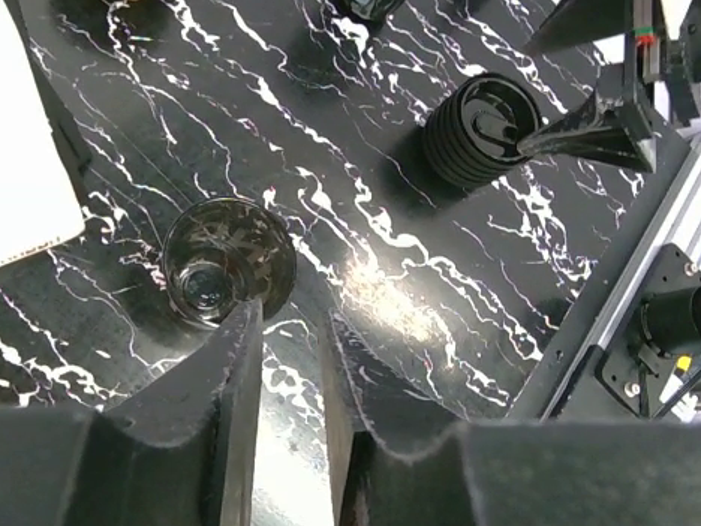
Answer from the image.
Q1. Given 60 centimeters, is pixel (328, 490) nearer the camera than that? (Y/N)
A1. Y

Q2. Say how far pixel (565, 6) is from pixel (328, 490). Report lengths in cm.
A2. Approximately 37.4 centimeters.

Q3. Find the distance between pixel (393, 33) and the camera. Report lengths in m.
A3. 0.600 meters from the camera.

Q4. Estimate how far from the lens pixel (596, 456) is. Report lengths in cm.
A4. 3.4 centimeters, roughly.

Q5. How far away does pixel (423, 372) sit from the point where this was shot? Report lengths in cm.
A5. Roughly 51.6 centimeters.

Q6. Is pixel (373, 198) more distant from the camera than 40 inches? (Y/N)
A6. N

